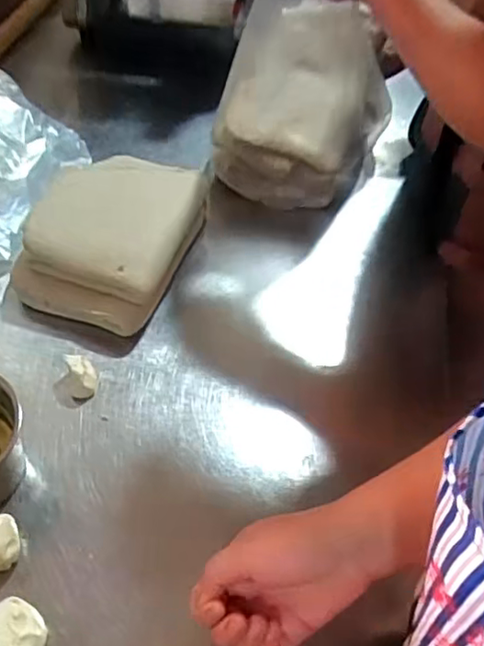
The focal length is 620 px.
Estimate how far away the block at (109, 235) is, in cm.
73.1
